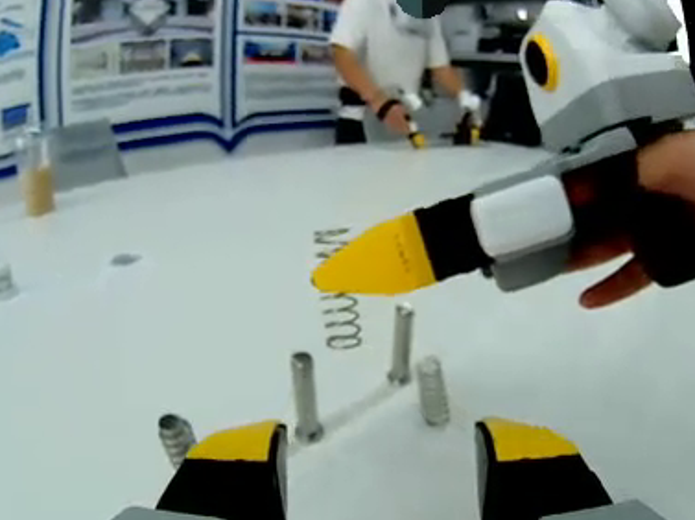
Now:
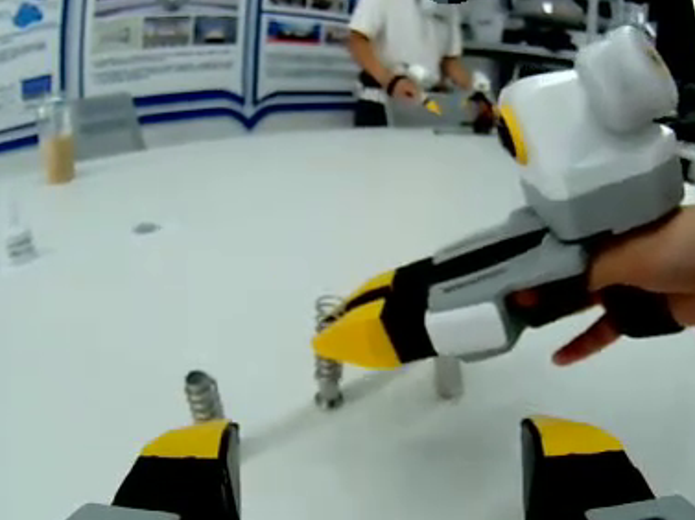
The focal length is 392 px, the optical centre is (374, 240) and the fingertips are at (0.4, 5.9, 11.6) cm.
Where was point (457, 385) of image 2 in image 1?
[442, 412]
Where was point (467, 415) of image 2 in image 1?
[451, 439]
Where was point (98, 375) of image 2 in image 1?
[80, 416]
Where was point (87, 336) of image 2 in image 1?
[68, 375]
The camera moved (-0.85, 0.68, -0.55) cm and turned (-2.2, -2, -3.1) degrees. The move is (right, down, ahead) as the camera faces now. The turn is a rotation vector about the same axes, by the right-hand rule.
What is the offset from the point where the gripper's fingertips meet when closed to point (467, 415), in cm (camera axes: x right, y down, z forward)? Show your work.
Same point in image 1: (451, 439)
Lens distortion: too large to triangulate
Estimated depth ≈ 21.4 cm
Right of the camera ≈ 5.6 cm
Down from the camera ≈ 10.5 cm
From the fingertips = (right, down, depth) - fingertips = (5.6, 10.5, 21.4) - (0.4, 5.9, 11.6) = (5.2, 4.6, 9.8) cm
Between the fingers? no
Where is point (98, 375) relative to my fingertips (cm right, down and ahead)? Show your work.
Same point in image 1: (80, 416)
Lens distortion: too large to triangulate
Estimated depth ≈ 20.5 cm
Right of the camera ≈ -18.6 cm
Down from the camera ≈ 9.1 cm
From the fingertips = (right, down, depth) - fingertips = (-18.6, 9.1, 20.5) - (0.4, 5.9, 11.6) = (-19.0, 3.2, 8.9) cm
Between the fingers? no
